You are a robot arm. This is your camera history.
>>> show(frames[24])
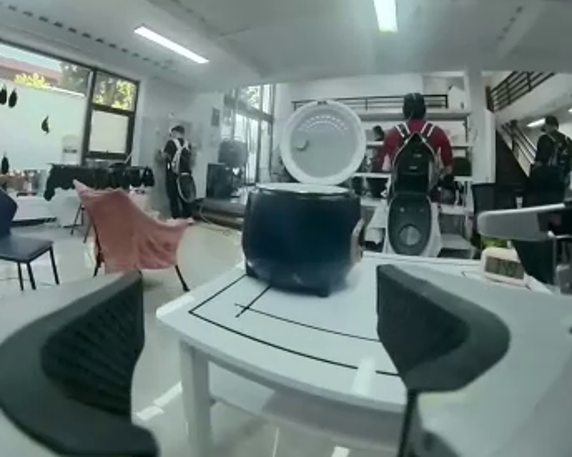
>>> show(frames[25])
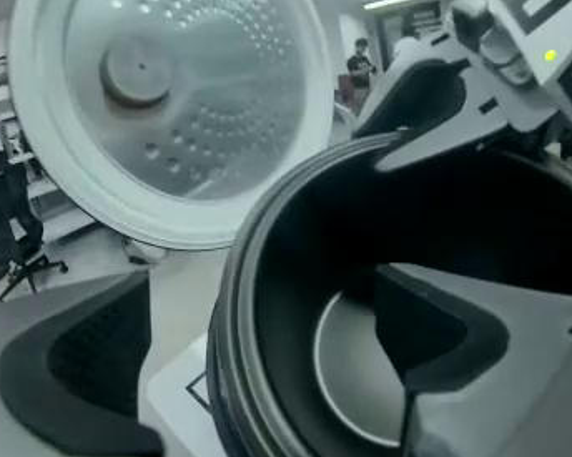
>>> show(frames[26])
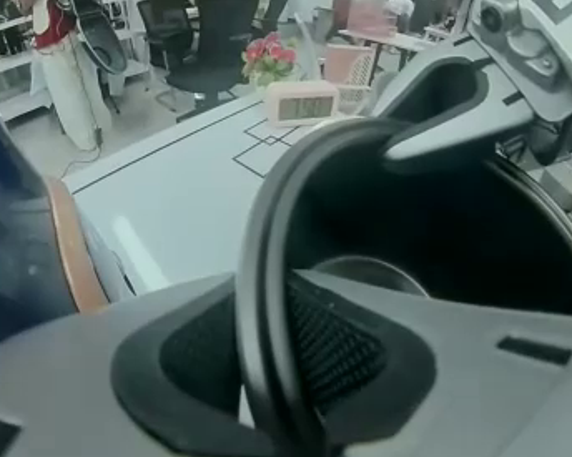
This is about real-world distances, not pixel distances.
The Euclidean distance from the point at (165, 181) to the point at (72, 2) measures 1.60 meters.
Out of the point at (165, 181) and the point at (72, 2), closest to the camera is the point at (165, 181).
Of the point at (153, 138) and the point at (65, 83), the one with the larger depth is the point at (65, 83).
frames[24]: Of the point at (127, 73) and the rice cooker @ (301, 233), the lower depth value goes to the rice cooker @ (301, 233).
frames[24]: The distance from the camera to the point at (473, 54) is 2.65 meters.
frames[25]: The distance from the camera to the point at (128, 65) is 0.10 meters.
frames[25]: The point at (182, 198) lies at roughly 0.16 meters from the camera.
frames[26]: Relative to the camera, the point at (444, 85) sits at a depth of 0.15 meters.
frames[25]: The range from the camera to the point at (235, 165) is 0.19 meters.
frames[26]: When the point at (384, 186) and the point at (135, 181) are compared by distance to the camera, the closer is the point at (384, 186).
